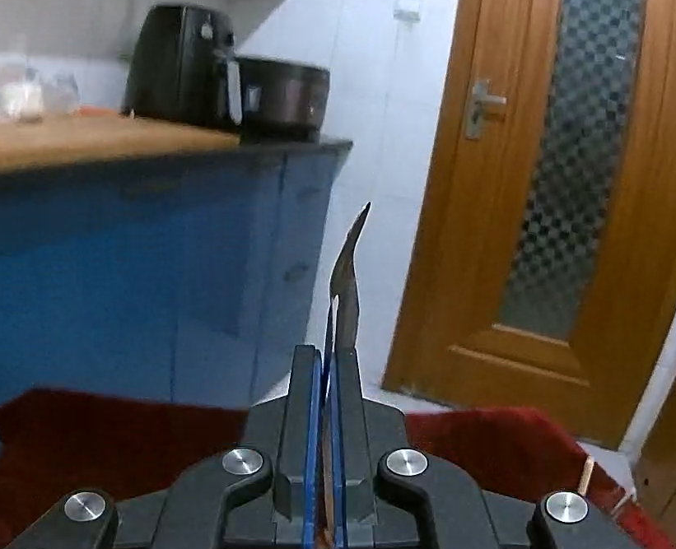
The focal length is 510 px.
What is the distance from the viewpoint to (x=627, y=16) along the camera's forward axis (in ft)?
3.792

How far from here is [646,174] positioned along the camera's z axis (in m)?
1.255

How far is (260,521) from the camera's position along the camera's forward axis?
0.243 feet

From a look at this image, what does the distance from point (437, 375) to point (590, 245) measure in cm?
63.9

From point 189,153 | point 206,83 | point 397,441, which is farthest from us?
point 206,83

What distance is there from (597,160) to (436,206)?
0.504 m

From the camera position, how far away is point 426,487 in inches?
3.01

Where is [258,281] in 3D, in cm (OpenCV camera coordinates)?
(-19.7, 1.7, 124.9)

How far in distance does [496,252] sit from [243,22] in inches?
43.64

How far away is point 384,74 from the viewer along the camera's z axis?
144.2 cm

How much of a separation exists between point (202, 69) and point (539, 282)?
3.662ft

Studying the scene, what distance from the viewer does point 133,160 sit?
0.675 metres

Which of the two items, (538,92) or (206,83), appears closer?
(206,83)

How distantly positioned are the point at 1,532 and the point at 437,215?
1.388 m

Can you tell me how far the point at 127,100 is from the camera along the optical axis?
3.556 feet

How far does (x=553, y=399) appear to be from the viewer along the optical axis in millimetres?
1515

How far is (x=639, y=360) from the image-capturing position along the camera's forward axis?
4.535 feet

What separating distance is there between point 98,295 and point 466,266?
109.9cm

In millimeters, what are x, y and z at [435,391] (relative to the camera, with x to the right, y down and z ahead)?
(321, 391, 1643)

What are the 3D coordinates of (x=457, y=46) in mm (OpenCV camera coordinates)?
(352, -656, 1345)

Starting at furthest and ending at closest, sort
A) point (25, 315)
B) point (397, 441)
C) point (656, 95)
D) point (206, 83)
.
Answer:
point (656, 95), point (206, 83), point (25, 315), point (397, 441)

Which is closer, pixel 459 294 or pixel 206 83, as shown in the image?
pixel 206 83

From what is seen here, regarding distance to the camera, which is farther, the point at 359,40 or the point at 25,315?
the point at 359,40
